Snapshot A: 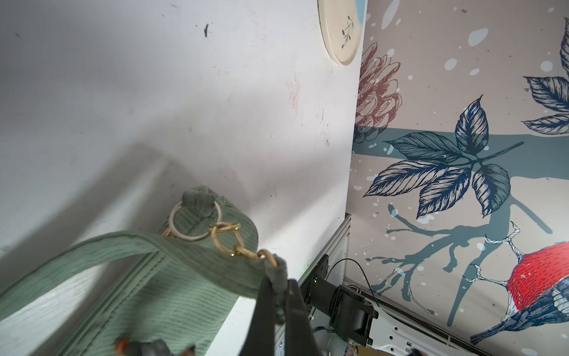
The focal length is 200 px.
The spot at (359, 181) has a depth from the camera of 70 cm.
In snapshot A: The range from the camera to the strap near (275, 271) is 10 cm.
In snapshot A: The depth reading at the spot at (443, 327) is 65 cm.
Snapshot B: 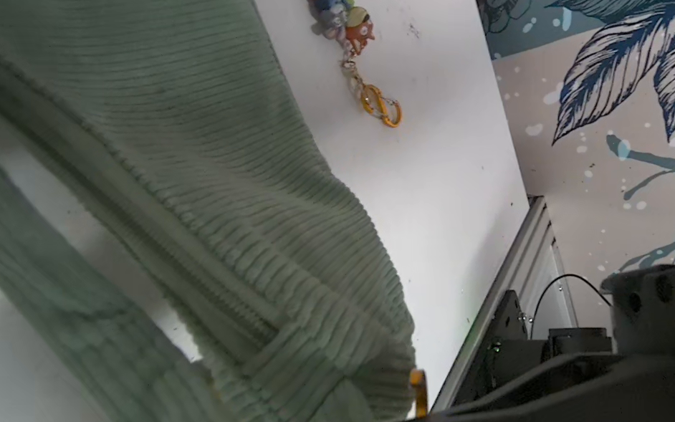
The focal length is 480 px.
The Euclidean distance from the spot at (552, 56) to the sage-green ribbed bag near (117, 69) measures 58 cm.
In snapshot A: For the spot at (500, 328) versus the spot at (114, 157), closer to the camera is the spot at (114, 157).
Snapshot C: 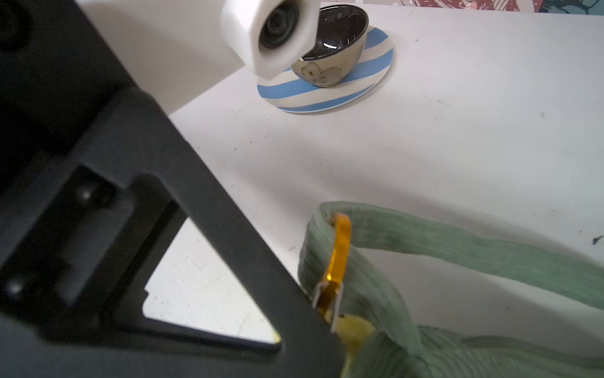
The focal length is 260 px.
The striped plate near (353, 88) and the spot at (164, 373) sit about 37 cm from each other.
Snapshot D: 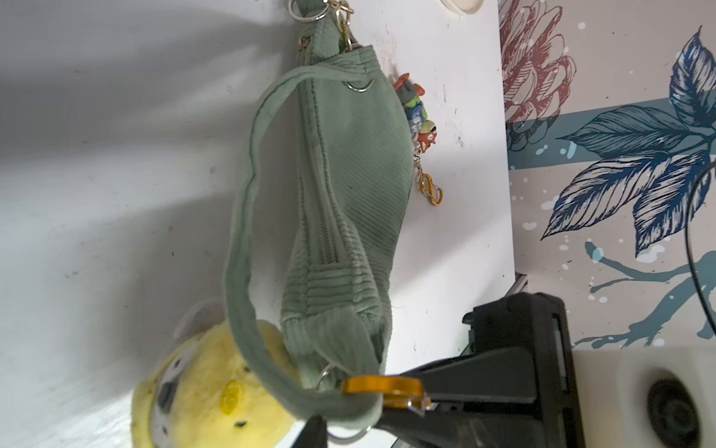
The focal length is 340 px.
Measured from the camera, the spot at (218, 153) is 23 cm away.
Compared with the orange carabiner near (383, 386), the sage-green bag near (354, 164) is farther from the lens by 11 cm.
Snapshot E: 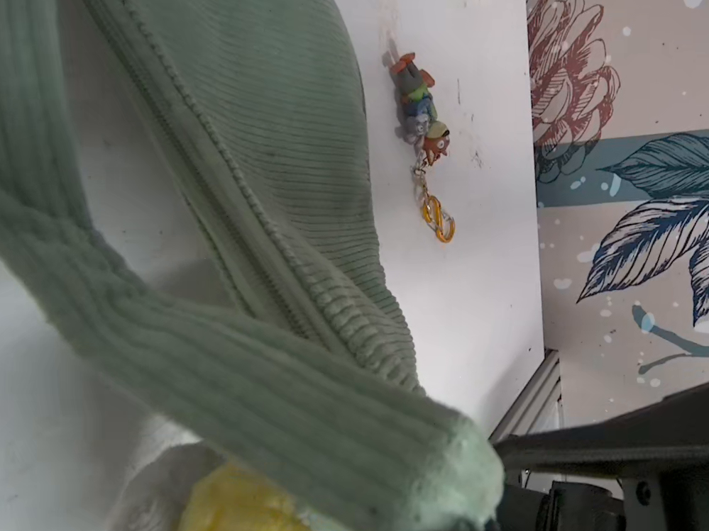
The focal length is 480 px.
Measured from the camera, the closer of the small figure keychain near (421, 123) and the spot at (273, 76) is the spot at (273, 76).
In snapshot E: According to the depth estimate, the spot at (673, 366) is 62 cm from the camera.
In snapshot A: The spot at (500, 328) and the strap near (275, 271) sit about 85 cm from each other.
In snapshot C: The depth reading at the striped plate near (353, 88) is 37 cm.
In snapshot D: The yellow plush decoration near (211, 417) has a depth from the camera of 13 cm.
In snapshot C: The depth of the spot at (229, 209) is 6 cm.
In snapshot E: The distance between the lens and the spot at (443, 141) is 37 cm.
